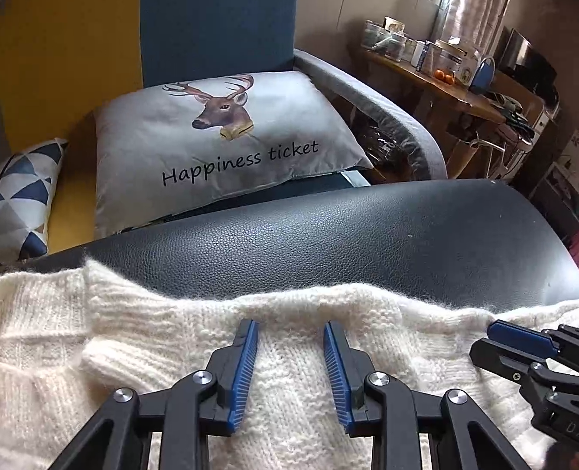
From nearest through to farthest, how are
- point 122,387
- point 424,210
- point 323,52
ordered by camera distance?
point 122,387, point 424,210, point 323,52

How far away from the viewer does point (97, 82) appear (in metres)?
0.395

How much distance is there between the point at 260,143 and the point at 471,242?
1.158 feet

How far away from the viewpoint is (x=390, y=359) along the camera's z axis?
0.363 ft

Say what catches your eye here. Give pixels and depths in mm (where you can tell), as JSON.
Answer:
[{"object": "deer cushion", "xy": [220, 135], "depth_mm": 407}, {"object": "armchair", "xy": [211, 10]}, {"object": "triangle-patterned cushion", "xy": [21, 200]}, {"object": "cream knitted sweater", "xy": [298, 421], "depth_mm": 90}, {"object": "cluttered wooden desk", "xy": [441, 83]}]

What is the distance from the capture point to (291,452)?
0.258 ft

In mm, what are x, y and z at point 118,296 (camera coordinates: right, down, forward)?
(-81, 28, 105)

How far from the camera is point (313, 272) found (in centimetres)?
16.2

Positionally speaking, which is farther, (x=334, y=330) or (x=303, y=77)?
(x=303, y=77)

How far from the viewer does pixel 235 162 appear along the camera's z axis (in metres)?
0.423

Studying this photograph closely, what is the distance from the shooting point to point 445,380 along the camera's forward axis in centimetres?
11.2

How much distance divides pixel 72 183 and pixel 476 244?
67.9cm

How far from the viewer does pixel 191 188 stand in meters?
0.402

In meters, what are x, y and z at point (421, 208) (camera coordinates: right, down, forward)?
(0.123, -0.026, 0.227)

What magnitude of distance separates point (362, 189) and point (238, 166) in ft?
0.841

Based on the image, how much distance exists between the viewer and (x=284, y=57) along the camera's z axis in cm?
56.9

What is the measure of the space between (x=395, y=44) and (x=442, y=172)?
701 mm

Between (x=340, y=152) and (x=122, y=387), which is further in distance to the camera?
(x=340, y=152)
